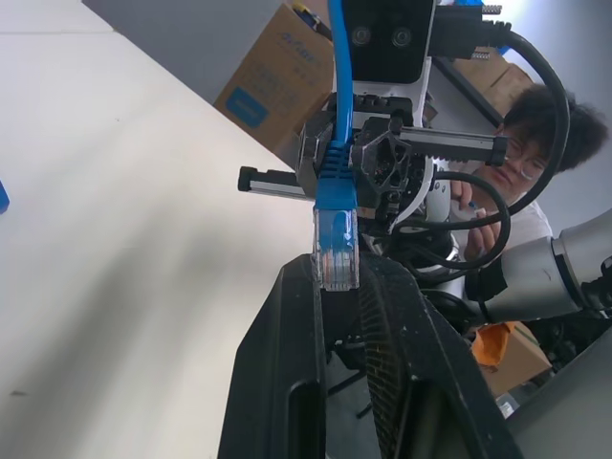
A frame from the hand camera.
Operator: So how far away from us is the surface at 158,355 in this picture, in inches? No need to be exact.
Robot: 10 in
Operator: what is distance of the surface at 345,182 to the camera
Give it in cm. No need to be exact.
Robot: 10 cm
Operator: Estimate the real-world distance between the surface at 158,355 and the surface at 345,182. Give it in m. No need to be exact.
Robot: 0.20 m
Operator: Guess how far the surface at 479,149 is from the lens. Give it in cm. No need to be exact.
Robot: 15 cm
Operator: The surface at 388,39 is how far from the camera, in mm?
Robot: 162 mm
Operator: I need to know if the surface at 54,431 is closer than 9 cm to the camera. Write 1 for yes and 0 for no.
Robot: 0
